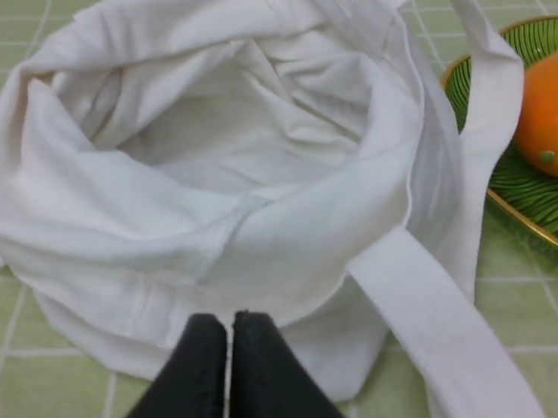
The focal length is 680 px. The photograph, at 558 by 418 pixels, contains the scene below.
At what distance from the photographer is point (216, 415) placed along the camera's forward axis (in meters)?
0.084

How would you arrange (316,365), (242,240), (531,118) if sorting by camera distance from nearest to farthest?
(242,240)
(316,365)
(531,118)

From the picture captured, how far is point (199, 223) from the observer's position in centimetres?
22.6

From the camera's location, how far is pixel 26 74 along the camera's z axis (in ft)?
0.888

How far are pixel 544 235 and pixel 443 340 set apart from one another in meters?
0.112

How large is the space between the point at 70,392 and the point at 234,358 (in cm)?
18.5

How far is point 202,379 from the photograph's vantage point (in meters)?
0.091

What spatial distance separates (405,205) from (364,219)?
1.6 cm

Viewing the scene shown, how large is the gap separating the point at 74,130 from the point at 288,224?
0.298 feet

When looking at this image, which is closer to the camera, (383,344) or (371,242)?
(371,242)

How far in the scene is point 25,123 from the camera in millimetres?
263

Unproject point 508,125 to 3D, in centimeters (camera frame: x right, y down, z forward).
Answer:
(10.3, -3.8, 32.0)

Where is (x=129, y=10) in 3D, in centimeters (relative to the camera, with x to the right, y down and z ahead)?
(-7.0, -9.3, 31.2)

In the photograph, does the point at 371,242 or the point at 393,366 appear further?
the point at 393,366

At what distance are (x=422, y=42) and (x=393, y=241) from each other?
0.293 metres

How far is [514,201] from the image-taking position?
356 millimetres

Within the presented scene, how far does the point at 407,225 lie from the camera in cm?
23.5

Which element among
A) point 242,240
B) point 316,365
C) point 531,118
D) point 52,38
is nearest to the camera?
point 242,240

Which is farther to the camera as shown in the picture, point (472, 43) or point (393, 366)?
point (472, 43)

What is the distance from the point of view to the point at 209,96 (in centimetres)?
40.2

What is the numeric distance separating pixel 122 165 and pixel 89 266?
0.037 m

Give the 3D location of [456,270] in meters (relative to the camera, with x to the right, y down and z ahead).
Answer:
(0.077, 0.027, 0.305)

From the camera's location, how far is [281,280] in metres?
0.239
